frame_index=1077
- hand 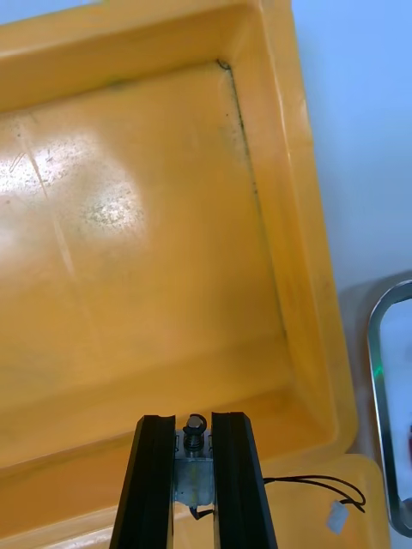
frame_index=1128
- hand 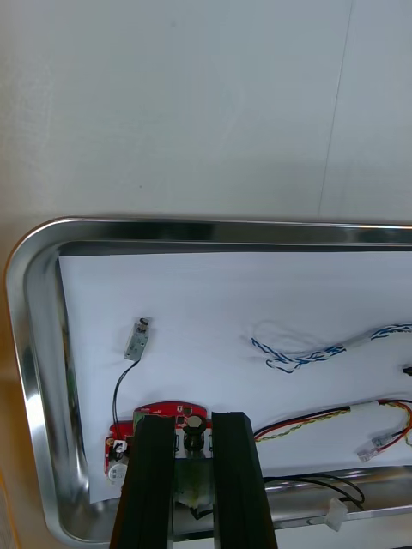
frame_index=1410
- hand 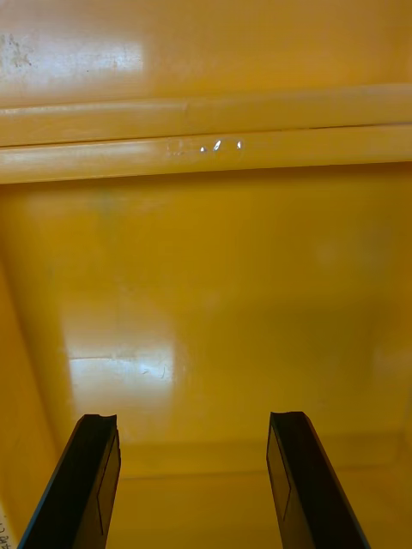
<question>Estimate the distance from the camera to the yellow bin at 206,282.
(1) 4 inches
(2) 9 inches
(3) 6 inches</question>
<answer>(2) 9 inches</answer>
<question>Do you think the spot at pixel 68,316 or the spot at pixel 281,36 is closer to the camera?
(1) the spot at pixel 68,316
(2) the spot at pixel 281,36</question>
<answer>(2) the spot at pixel 281,36</answer>
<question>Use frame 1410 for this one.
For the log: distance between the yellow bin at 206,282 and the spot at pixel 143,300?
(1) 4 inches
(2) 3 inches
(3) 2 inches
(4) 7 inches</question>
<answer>(3) 2 inches</answer>
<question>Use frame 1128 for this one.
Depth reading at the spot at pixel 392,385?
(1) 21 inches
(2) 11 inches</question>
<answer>(2) 11 inches</answer>
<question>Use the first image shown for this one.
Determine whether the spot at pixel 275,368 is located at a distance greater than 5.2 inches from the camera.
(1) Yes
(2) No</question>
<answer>(1) Yes</answer>
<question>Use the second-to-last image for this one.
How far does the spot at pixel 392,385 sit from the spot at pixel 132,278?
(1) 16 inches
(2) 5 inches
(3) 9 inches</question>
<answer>(3) 9 inches</answer>
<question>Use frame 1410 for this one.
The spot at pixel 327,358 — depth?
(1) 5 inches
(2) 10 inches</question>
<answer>(2) 10 inches</answer>
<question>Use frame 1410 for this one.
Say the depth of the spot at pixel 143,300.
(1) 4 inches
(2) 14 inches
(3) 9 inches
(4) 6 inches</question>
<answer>(3) 9 inches</answer>
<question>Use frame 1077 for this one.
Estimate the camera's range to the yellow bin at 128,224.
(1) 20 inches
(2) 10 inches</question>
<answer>(2) 10 inches</answer>
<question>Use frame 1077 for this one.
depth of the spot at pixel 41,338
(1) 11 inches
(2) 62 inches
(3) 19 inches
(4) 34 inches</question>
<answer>(1) 11 inches</answer>
